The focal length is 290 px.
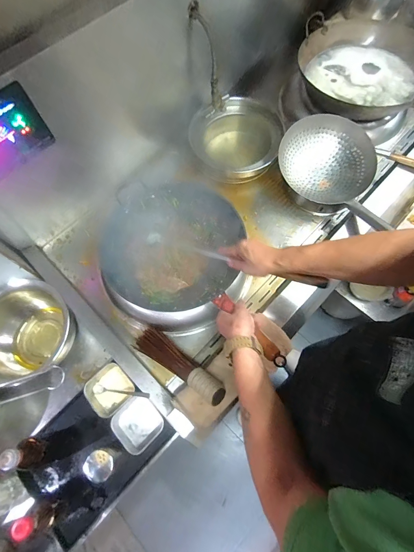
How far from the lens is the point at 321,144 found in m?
0.961

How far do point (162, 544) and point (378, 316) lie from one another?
137.6 cm

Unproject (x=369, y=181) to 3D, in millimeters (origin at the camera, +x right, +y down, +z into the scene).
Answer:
(509, -297, 926)

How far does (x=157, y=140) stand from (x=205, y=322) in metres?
0.644

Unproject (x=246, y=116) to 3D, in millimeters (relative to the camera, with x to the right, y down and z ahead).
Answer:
(138, -554, 1026)

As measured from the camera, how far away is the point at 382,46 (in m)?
1.023

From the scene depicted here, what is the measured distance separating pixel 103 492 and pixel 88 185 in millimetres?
847

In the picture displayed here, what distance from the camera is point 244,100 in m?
1.015

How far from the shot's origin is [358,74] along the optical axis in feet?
3.341

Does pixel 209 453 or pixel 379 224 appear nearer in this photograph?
pixel 379 224

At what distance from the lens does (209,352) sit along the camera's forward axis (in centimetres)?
80.4

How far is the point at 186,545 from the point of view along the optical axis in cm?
132.5

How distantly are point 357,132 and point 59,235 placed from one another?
3.293 ft

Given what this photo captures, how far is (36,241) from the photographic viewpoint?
911 millimetres

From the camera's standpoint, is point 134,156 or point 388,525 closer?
point 388,525

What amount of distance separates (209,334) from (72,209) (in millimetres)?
584

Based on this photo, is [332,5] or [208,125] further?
[332,5]

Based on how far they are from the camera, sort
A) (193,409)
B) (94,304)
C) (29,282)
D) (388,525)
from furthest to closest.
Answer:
(94,304) > (29,282) > (193,409) > (388,525)

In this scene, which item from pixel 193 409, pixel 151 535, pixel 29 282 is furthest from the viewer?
pixel 151 535

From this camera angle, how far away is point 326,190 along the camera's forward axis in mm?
947

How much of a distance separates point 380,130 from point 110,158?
0.956 meters

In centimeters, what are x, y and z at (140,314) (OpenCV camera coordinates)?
(-18.0, 10.4, 80.4)

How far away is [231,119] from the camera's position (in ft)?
3.337
